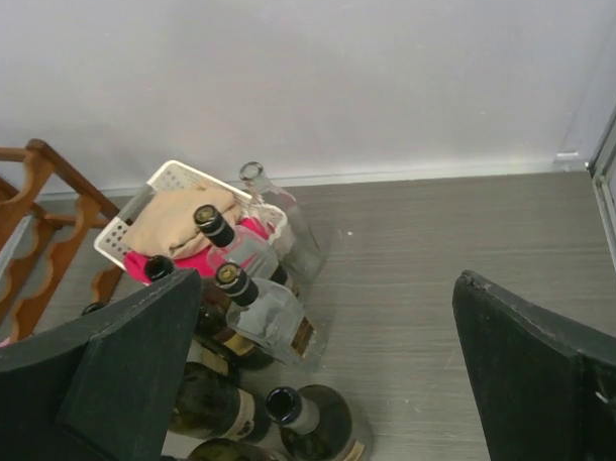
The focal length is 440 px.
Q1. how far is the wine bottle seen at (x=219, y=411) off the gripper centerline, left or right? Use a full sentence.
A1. Lining my fingers up with the wine bottle seen at (x=219, y=411) takes a sideways move of 12 centimeters to the left.

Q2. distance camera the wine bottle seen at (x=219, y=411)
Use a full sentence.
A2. From the viewpoint of this photo, the wine bottle seen at (x=219, y=411) is 48 centimeters away.

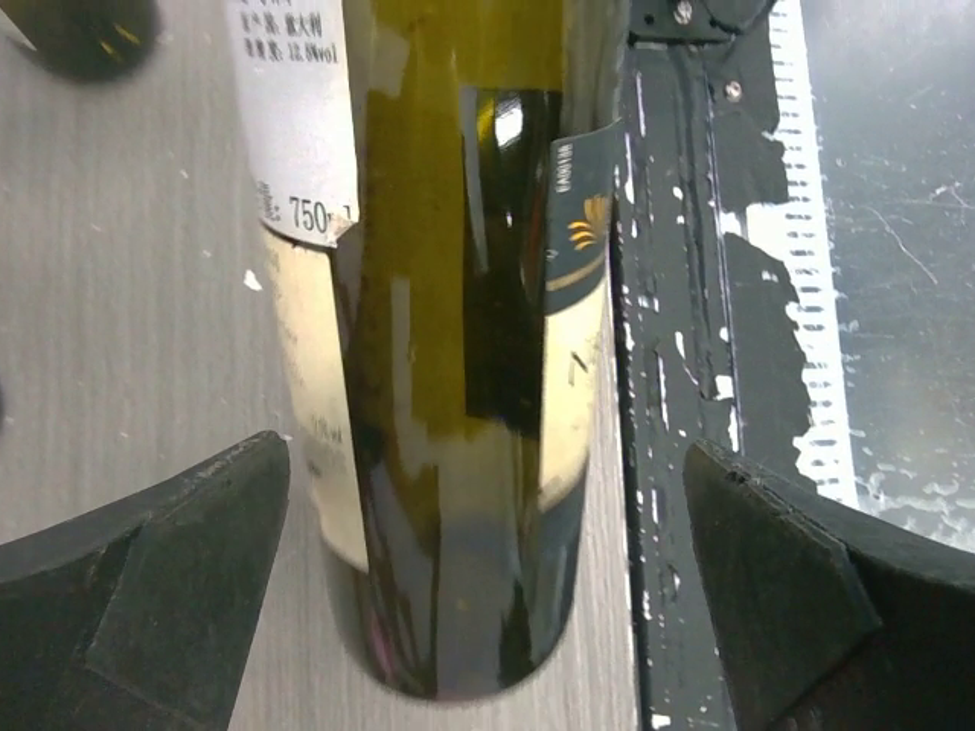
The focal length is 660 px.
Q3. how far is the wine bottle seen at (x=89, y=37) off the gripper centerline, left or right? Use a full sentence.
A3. Lining my fingers up with the wine bottle seen at (x=89, y=37) takes a sideways move of 19 centimeters to the left.

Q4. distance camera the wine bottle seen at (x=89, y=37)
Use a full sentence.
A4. From the viewpoint of this photo, the wine bottle seen at (x=89, y=37) is 31 centimeters away.

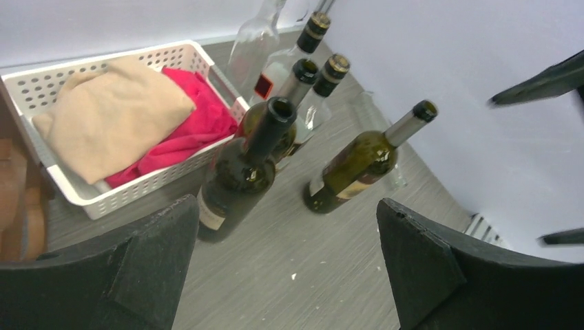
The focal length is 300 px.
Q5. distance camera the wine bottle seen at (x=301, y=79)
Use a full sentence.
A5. From the viewpoint of this photo, the wine bottle seen at (x=301, y=79) is 30 centimeters away.

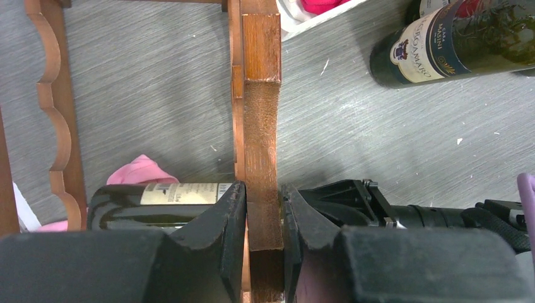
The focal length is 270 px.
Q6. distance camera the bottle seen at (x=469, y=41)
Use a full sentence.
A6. From the viewpoint of this photo, the bottle seen at (x=469, y=41) is 22 centimeters away.

